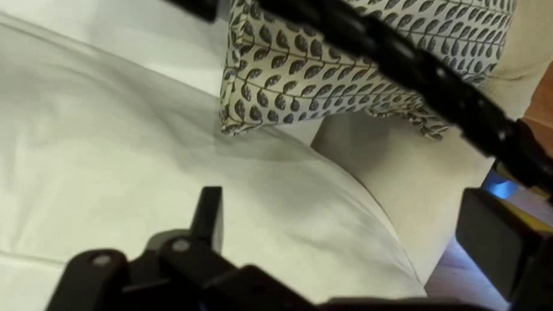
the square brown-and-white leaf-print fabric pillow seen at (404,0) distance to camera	48.0 cm.
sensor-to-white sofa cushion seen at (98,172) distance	43.8 cm.
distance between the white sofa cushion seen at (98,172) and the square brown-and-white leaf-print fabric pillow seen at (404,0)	37.1 cm.
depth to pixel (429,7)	49.8 cm.
